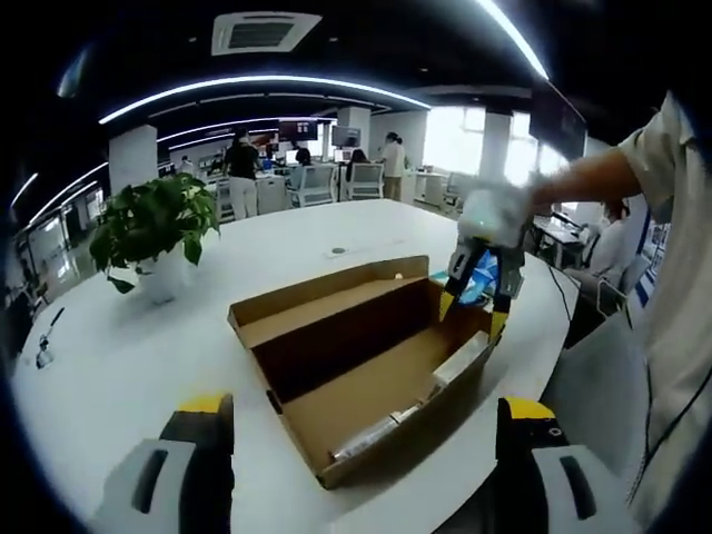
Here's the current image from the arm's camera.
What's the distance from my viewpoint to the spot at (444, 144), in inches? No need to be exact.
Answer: 167
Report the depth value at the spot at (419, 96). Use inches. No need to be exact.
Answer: 151
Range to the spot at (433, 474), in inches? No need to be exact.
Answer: 8
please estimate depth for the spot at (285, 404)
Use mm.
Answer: 260
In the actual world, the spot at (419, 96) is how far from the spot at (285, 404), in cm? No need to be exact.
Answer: 588
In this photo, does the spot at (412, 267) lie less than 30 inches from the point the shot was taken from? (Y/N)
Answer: Y
